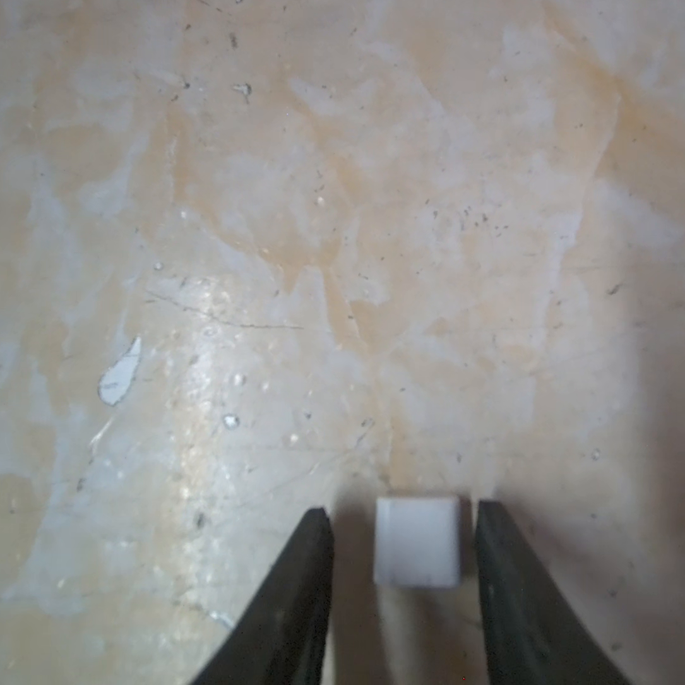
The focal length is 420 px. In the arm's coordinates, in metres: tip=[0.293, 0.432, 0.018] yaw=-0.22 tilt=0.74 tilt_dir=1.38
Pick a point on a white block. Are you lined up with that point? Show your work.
White block: at (417, 560)
Where the gripper would land, going straight down: (401, 541)
Offset right in the picture ~ 0.004 m
Offset up in the picture ~ -0.003 m
Picture right, in the arm's axes = (cos(yaw), sin(yaw)) = (cos(-0.22), sin(-0.22)) = (0.976, -0.218)
Picture up, in the arm's axes = (-sin(yaw), cos(yaw)) = (0.218, 0.976)
Move = offset right * picture right + offset up * picture up = 0.004 * (0.976, -0.218) + (-0.003) * (0.218, 0.976) = (0.003, -0.004) m
New position = tip + move = (0.293, 0.432) + (0.003, -0.004) = (0.296, 0.428) m
Distance to move = sqrt(0.003**2 + (-0.004)**2) = 0.005 m
Lined up (within 0.02 m)? 0.005 < 0.02, so yes
